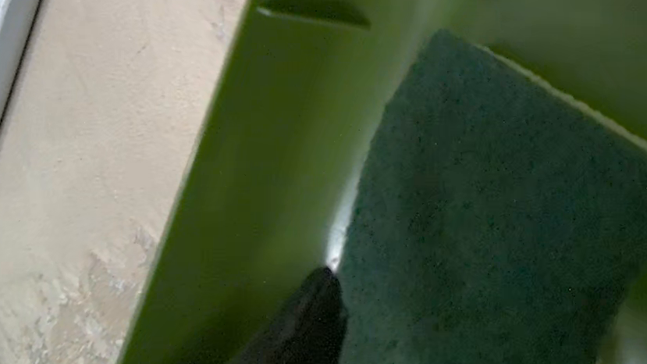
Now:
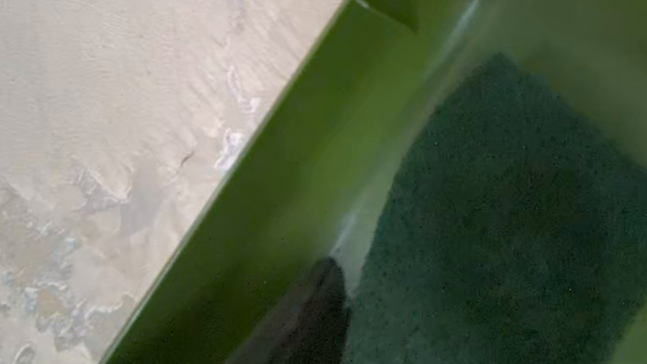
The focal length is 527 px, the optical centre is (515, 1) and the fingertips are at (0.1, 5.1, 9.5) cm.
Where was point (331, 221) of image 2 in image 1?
[316, 237]
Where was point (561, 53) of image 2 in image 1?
[519, 10]
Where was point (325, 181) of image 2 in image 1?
[306, 197]
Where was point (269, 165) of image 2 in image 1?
[230, 191]
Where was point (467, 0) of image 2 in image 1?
out of view
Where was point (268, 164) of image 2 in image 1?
[227, 191]
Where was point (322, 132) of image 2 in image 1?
[282, 149]
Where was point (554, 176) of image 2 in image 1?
[503, 157]
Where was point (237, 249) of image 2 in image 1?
[231, 276]
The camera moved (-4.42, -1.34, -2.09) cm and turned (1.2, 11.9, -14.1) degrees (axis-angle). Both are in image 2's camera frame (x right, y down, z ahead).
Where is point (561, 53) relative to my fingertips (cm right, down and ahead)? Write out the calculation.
Match in image 1: (519, 10)
Lens distortion: small
With the camera's turn undone = (519, 10) rotated by (-1.2, -11.9, 14.1) degrees = (405, 8)
Parallax in x = 405 - 561 = -156 px
Pixels from centre = 405 - 515 = -110 px
Depth = (focal length * move right - pixels from centre * move ahead) / parallax = (527 * (-4.42) - (-110) * (-2.09)) / (-156) = (-2329.34 - 229.9) / (-156) = -2559.24 / (-156) = 16.4 cm
Right of the camera = (x - centre x) * depth / focal length = (561 - 515) * 16.4 / 527 = 1.4 cm
Down from the camera = (y - centre y) * depth / focal length = (53 - 1) * 16.4 / 527 = 1.6 cm
From the fingertips = (right, down, depth) - fingertips = (1.4, 1.6, 16.4) - (0.1, 5.1, 9.5) = (1.3, -3.5, 6.9) cm
Would closing now pinch that exact spot? no
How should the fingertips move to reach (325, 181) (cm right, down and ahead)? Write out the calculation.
Match in image 1: (306, 197)
Lens distortion: small
With the camera's turn undone = (306, 197) rotated by (-1.2, -11.9, 14.1) degrees = (113, 156)
Parallax in x = 113 - 325 = -212 px
Pixels from centre = 113 - 515 = -402 px
Depth = (focal length * move right - pixels from centre * move ahead) / parallax = (527 * (-4.42) - (-402) * (-2.09)) / (-212) = (-2329.34 - 840.18) / (-212) = -3169.52 / (-212) = 15.0 cm
Right of the camera ≈ -5.4 cm
Down from the camera ≈ 4.8 cm
From the fingertips = (right, down, depth) - fingertips = (-5.4, 4.8, 15.0) - (0.1, 5.1, 9.5) = (-5.5, -0.3, 5.5) cm
Would closing now pinch that exact spot? no
